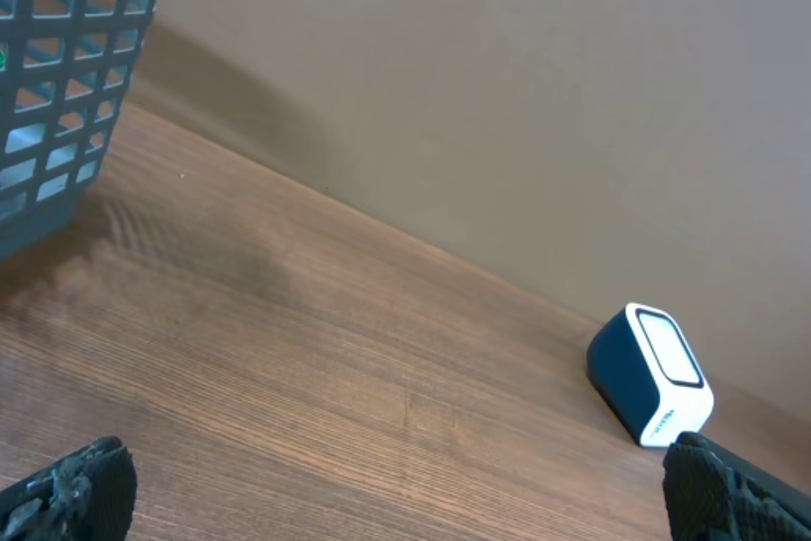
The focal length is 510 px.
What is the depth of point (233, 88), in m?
0.566
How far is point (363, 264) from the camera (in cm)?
51.3
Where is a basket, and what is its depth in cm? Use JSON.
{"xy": [5, 142], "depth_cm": 24.2}
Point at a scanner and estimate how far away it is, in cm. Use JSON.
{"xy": [651, 375], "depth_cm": 46.7}
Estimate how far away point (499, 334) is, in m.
0.525
